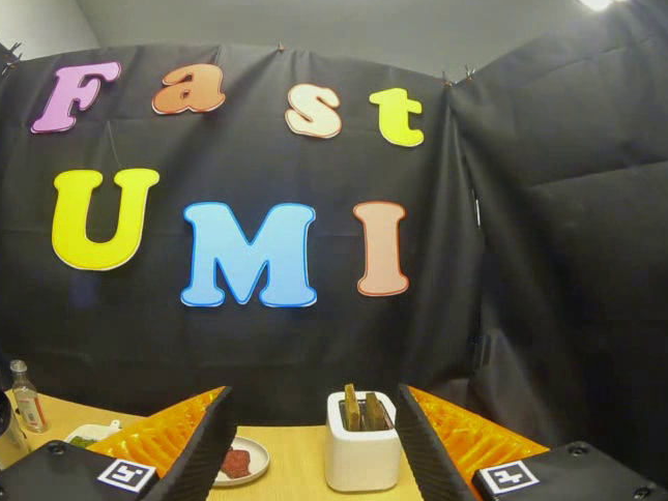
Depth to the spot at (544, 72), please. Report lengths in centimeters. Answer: The spot at (544, 72) lies at roughly 67.5 centimeters from the camera.
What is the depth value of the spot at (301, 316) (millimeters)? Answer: From the lens, the spot at (301, 316) is about 886 millimeters away.
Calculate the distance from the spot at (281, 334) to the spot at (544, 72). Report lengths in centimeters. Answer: distance from the spot at (281, 334) to the spot at (544, 72) is roughly 115.5 centimeters
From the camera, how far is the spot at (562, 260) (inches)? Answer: The spot at (562, 260) has a depth from the camera of 26.4 inches.
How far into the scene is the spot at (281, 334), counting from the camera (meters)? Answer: From the lens, the spot at (281, 334) is about 0.862 meters away.
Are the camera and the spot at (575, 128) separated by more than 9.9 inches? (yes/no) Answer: yes
